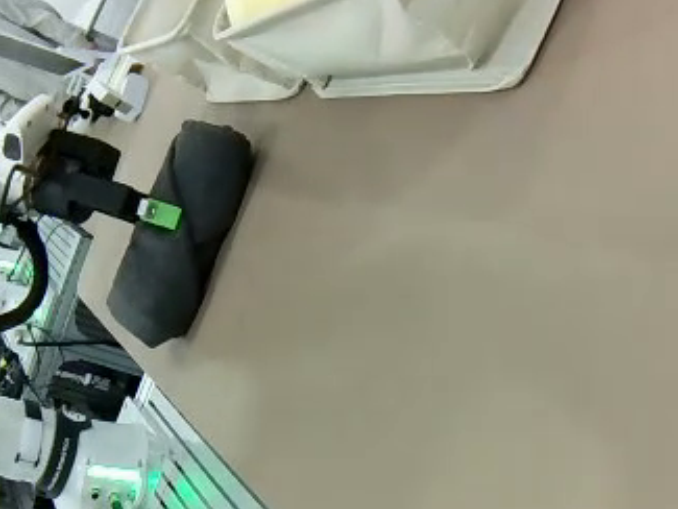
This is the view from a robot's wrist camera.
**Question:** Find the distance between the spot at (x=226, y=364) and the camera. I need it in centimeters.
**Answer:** 64.5 centimeters

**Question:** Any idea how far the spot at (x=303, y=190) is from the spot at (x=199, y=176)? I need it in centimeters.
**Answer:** 14.7 centimeters

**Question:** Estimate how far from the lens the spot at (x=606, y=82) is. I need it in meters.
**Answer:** 0.399 meters

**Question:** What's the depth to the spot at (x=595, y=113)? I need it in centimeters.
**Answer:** 39.8 centimeters

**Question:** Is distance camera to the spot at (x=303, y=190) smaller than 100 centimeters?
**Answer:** yes

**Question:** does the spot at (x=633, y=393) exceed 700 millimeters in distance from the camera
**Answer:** no

